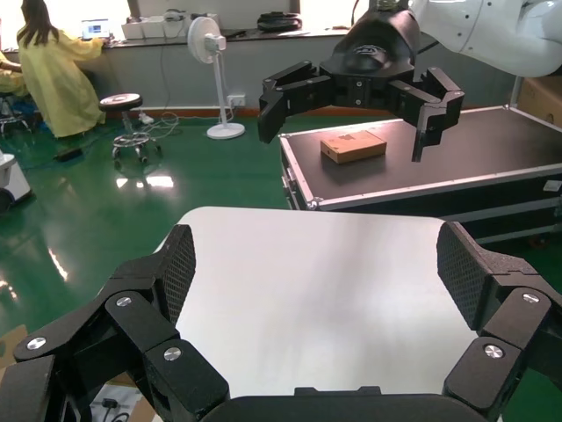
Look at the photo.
From where the picture was taken, the black flight case at pixel (454, 167) is about 1.5 m away.
Given the surface at (264, 182) and the surface at (410, 207), the farther one from the lens is the surface at (264, 182).
The surface at (77, 142) lies at roughly 3.2 m from the camera.
Seen from the camera, the surface at (482, 83) lies at a depth of 3.2 m.
The real-world distance between the surface at (139, 239) and the black flight case at pixel (454, 167) is approximately 1.6 m.
Along the camera's viewing axis, the surface at (138, 249) is 2.0 m out.
From where the picture was taken, the surface at (352, 134) is about 1.7 m away.
